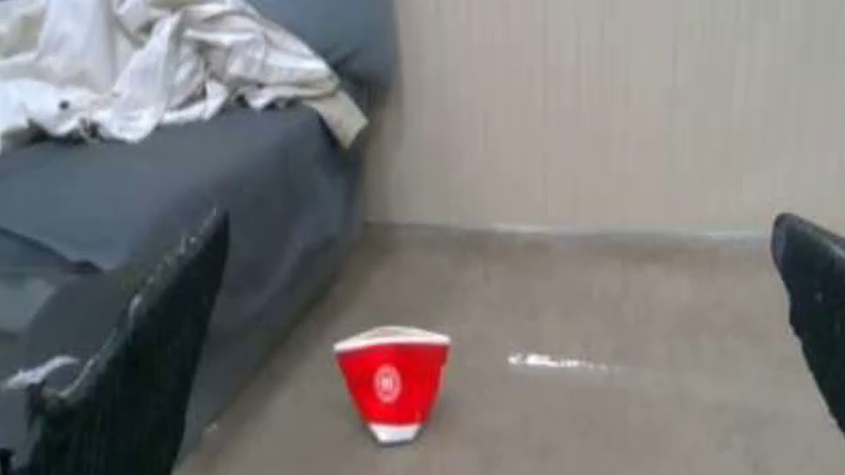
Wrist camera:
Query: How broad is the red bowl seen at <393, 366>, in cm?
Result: 13 cm
